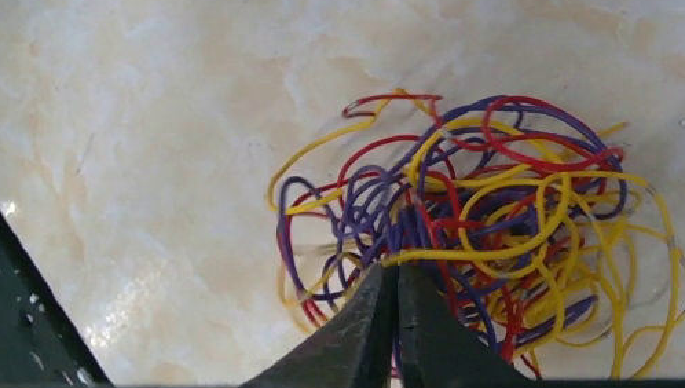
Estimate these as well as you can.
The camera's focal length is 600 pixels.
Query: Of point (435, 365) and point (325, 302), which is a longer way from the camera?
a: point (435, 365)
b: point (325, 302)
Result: b: point (325, 302)
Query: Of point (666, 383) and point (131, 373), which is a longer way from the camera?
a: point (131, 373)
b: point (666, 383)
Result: a: point (131, 373)
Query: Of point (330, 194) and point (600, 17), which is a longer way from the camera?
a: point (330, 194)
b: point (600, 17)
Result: a: point (330, 194)
